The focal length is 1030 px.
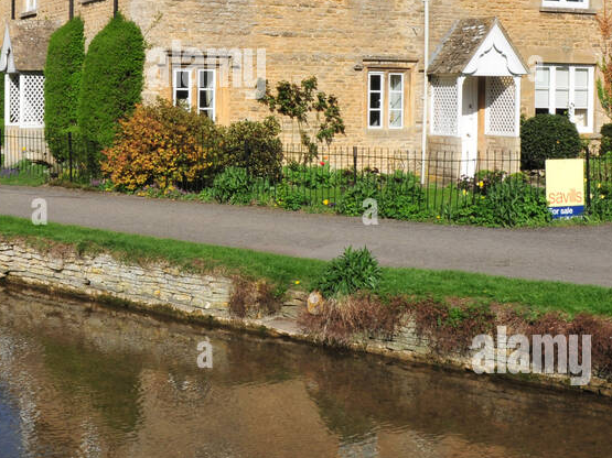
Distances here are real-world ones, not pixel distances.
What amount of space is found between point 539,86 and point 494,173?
806 cm

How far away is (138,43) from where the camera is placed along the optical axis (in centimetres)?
2301

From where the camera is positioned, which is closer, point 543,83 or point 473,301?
point 473,301

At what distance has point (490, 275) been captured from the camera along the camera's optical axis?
1302cm

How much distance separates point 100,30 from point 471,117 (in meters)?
9.50

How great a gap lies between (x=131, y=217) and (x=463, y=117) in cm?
1092

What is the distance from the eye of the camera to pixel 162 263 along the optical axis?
45.9ft

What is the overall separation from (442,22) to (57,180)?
10.7 meters

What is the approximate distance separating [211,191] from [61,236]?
5837 mm

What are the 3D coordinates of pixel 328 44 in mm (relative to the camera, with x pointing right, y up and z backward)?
(551, 4565, -25241)

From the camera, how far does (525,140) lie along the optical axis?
85.7 ft

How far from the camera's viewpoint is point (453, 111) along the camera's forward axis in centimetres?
2613

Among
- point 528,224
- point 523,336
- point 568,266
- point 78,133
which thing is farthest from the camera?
point 78,133

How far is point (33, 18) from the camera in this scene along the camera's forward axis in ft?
98.2

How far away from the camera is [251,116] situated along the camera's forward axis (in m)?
24.3

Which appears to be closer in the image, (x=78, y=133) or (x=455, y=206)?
(x=455, y=206)

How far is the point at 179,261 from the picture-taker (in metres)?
13.8

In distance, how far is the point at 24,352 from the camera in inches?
484

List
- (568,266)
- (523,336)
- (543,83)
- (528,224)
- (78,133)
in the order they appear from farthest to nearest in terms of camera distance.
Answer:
(543,83), (78,133), (528,224), (568,266), (523,336)

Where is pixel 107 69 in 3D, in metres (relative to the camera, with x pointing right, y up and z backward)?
(-4.50, 3.61, -22.84)

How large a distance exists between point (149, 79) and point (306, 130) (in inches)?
164

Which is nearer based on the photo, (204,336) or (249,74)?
(204,336)

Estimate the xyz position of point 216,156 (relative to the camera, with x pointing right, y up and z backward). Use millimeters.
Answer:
(-1907, 1539, -21830)
